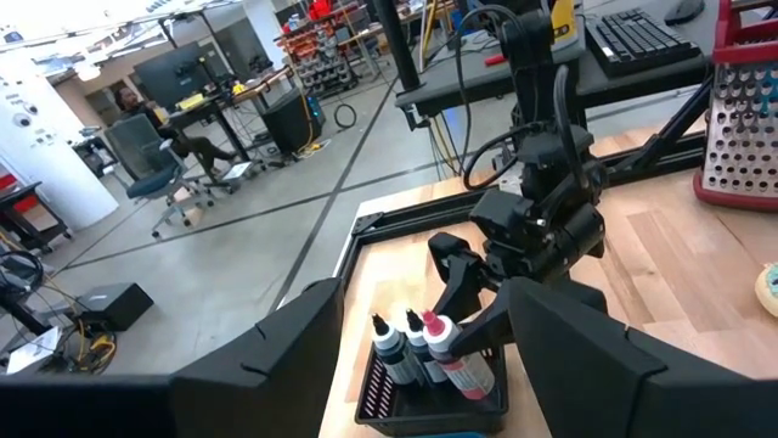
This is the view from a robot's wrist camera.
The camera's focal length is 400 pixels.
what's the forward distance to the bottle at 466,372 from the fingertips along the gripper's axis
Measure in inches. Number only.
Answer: 7.3
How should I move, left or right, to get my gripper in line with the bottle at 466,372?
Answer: right
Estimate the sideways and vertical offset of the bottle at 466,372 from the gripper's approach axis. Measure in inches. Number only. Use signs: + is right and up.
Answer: (2.1, -7.4)
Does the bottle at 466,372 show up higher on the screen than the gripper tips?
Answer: no
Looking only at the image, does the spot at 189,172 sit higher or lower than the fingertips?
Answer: higher
